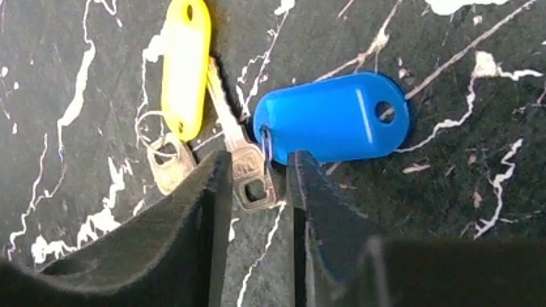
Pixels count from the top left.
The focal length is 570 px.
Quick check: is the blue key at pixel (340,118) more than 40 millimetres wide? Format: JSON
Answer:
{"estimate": false}
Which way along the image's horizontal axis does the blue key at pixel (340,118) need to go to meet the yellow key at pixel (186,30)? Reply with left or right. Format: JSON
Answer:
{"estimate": "left"}
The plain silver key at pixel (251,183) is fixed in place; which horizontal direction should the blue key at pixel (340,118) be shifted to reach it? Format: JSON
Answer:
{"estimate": "left"}
